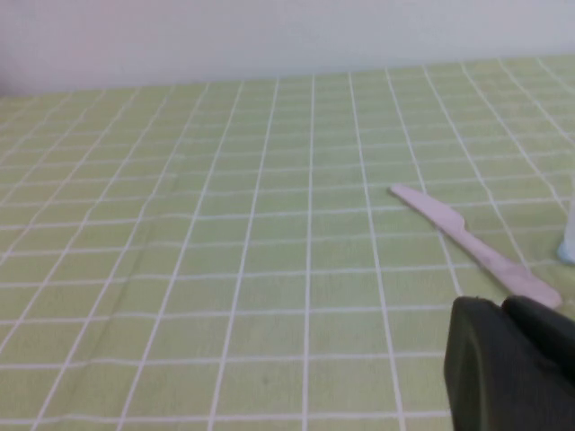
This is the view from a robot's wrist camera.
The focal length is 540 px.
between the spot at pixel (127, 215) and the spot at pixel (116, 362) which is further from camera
the spot at pixel (127, 215)
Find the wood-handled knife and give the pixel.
no wood-handled knife in view
